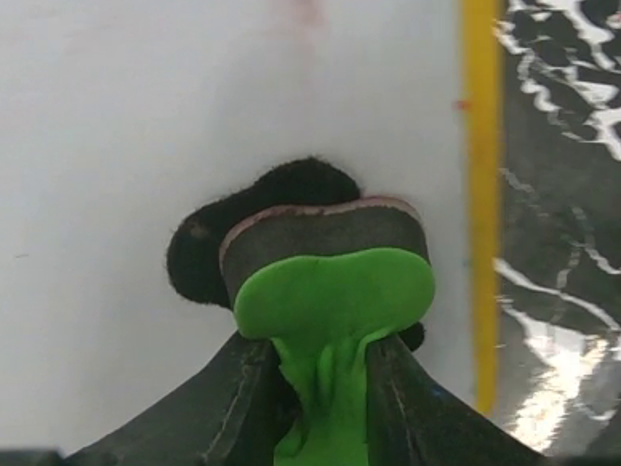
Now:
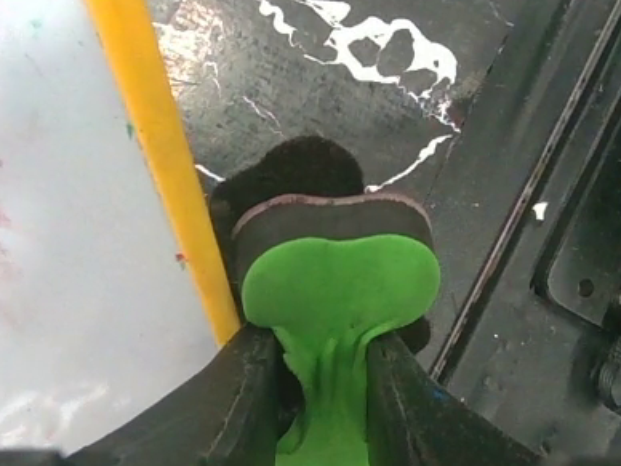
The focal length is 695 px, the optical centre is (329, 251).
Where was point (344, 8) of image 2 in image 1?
[611, 90]
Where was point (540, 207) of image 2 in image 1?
out of view
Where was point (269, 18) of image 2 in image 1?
[531, 96]
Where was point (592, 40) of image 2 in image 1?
out of view
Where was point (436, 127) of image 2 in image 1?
out of view
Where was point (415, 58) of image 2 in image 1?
out of view
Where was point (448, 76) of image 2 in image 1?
out of view
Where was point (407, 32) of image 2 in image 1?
out of view
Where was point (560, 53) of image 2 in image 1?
out of view
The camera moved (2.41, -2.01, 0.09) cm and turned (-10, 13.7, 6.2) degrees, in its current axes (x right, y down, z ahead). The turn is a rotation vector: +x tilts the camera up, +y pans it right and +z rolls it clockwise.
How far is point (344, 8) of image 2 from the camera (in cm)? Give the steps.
Match in image 1: (611, 90)
Lens distortion: small
Without the rotation = (611, 90) rotated by (10, -13.7, -6.2) degrees = (417, -51)
Disparity in x = 417 − 344 = 73 px
Pixels from centre = 417 − 329 = 88 px
Depth = (focal length × move right − pixels from centre × move ahead) / disparity = (695 × 2.41 − 88 × 0.09) / 73 = (1674.95 − 7.92) / 73 = 1667.03 / 73 = 22.8 cm
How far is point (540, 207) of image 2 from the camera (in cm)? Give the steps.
Match in image 1: out of view, so can't triangulate
Depth ≈ 24.0 cm
